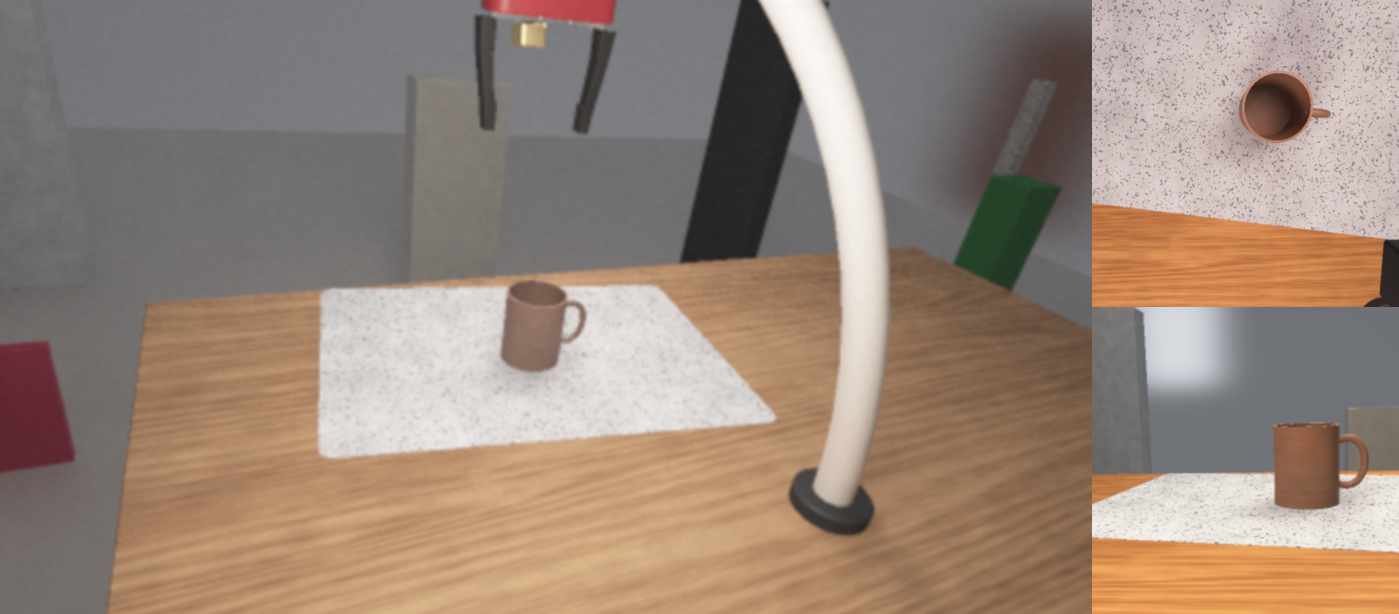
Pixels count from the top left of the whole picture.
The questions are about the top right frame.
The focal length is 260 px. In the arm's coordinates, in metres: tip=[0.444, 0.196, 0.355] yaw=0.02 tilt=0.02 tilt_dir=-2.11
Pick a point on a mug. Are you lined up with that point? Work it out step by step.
Mug: pixel (1278, 106)
Going straight down, the gripper lands at: (1228, 149)
Error right in the image ≈ 0.079 m
Error up in the image ≈ 0.066 m
Image right, in the arm's axes = (cos(yaw), sin(yaw)) = (cos(0.02), sin(0.02)) = (1.000, 0.020)
Image up, in the arm's axes = (-sin(yaw), cos(yaw)) = (-0.020, 1.000)
Move = error right · image right + error up · image up = 0.079 · (1.000, 0.020) + 0.066 · (-0.020, 1.000) = (0.078, 0.068) m
Target = tip + move = (0.444, 0.196) + (0.078, 0.068) = (0.522, 0.264) m
Distance to move = √(0.078² + 0.068²) = 0.103 m
Lined up (within 0.02 m)? 0.103 ≥ 0.02, so no
